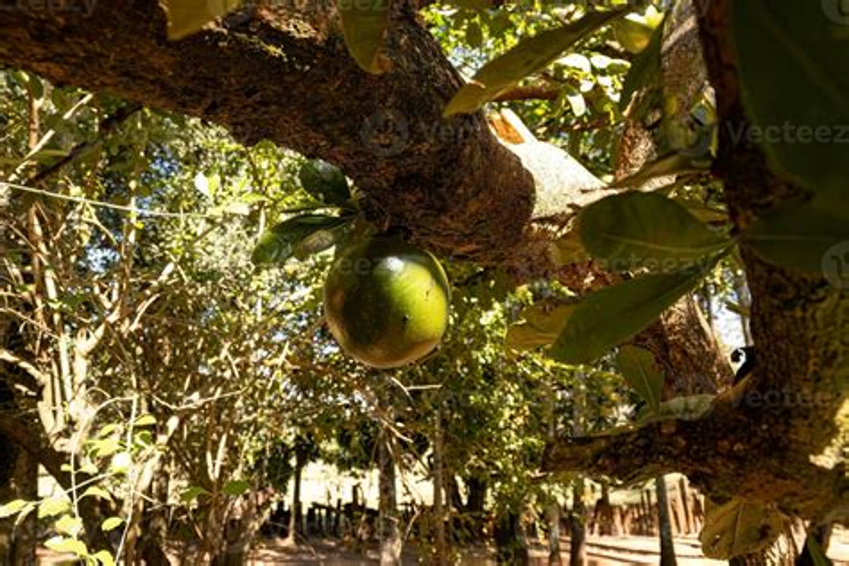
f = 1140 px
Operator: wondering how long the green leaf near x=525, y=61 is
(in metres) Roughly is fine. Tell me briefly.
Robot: About 0.19m.
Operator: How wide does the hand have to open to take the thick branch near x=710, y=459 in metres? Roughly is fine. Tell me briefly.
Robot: The thick branch near x=710, y=459: about 0.09m.
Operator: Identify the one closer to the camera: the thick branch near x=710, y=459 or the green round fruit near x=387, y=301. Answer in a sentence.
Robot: The nearer one is the thick branch.
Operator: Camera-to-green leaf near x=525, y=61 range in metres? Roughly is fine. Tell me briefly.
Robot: Somewhere near 1.01m.
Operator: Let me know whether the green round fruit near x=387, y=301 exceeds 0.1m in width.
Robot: yes
